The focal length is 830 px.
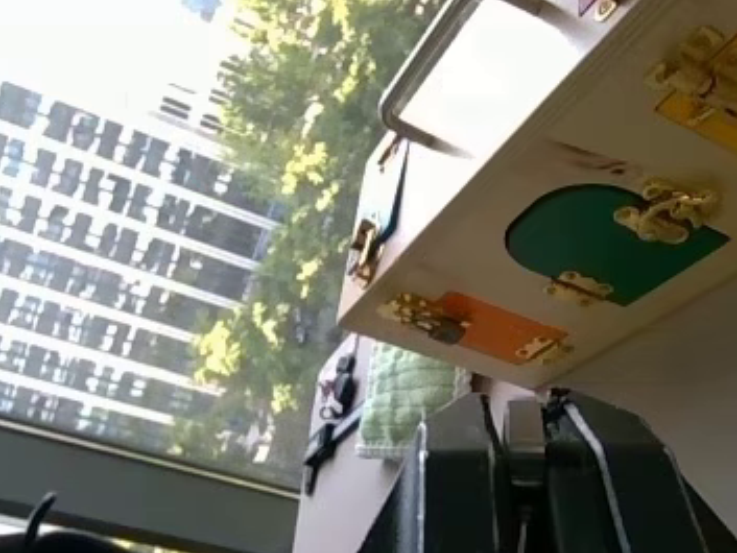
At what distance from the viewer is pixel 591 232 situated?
0.337 metres

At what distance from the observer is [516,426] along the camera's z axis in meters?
0.084

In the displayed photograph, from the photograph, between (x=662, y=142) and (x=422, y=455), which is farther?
(x=662, y=142)

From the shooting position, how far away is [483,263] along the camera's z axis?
1.223 feet

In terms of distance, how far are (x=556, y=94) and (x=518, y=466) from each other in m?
0.222

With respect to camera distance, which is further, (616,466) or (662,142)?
(662,142)

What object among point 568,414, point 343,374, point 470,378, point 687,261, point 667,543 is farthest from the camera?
point 343,374

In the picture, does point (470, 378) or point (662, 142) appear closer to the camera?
point (662, 142)

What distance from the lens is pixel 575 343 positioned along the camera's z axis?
420 mm

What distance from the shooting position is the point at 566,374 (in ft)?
1.488

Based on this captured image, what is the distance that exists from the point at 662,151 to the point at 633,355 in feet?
0.477

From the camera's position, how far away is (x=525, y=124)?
0.965ft

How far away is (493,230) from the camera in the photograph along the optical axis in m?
0.351

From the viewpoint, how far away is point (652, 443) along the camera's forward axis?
0.248ft

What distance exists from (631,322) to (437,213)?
0.117m

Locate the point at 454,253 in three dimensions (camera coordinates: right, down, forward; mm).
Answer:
(39, -10, 371)

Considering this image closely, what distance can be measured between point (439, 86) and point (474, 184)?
0.083 metres

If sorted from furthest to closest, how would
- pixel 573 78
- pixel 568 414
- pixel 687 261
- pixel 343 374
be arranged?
pixel 343 374 > pixel 687 261 > pixel 573 78 > pixel 568 414

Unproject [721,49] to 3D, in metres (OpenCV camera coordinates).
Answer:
(0.107, -0.069, 0.249)

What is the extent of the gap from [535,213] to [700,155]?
70 mm

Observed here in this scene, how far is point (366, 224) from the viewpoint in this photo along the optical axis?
446mm

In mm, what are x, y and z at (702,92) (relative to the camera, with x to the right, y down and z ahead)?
(107, -59, 264)

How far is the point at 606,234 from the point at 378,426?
0.339 m
